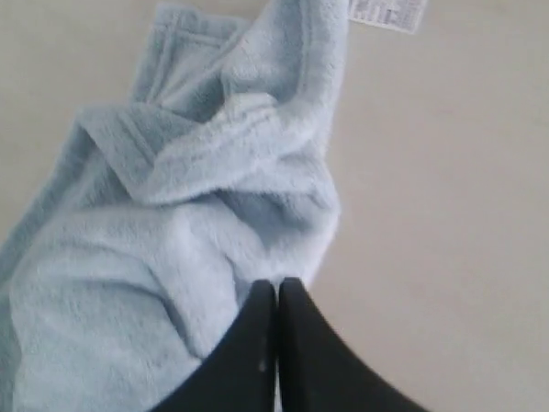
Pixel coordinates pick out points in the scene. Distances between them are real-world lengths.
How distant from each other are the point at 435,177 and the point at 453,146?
0.058ft

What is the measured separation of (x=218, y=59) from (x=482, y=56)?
13.5 cm

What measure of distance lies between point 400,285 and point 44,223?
212mm

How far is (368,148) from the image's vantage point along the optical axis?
0.240 meters

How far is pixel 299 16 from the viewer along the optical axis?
22.5cm

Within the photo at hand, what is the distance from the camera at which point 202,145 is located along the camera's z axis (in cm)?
20.1

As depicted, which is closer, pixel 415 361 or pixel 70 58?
pixel 415 361

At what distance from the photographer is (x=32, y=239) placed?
11.05 inches

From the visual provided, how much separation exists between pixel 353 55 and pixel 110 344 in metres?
0.194

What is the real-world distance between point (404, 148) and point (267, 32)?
0.302 feet

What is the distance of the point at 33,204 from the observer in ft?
0.926

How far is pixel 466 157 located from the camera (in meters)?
0.226

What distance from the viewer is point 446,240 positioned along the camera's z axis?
225 millimetres

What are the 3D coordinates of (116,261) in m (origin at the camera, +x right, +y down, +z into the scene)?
(-0.075, 0.026, 0.217)

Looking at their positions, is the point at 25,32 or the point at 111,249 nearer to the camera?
the point at 111,249

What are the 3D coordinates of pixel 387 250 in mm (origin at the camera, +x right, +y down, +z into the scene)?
(58, 23, 233)

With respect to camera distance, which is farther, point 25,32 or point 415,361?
point 25,32

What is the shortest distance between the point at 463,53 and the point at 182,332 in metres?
0.198

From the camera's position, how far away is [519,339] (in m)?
0.214

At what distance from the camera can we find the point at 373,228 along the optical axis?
0.774 feet

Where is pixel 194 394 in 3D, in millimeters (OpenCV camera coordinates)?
(-12, 28, 69)
